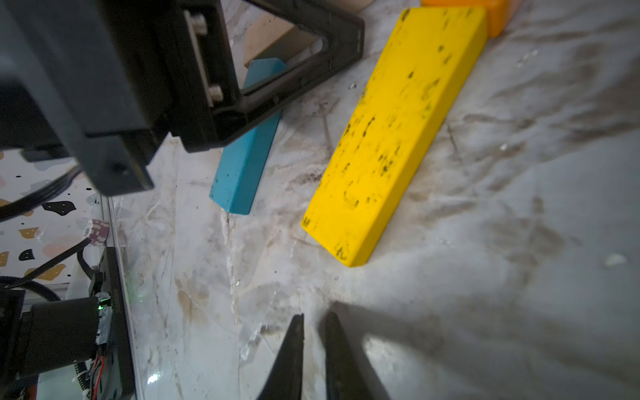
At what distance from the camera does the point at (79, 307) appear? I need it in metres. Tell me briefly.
About 0.246 m.
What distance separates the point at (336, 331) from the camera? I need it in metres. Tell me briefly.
0.081 m or so.
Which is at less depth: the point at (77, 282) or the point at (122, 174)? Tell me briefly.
The point at (122, 174) is in front.
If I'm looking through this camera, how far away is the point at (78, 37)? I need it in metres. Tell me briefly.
About 0.048 m from the camera.
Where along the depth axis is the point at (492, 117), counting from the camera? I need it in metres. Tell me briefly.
The depth is 0.074 m.
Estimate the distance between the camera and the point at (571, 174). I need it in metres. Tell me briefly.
Approximately 0.062 m.
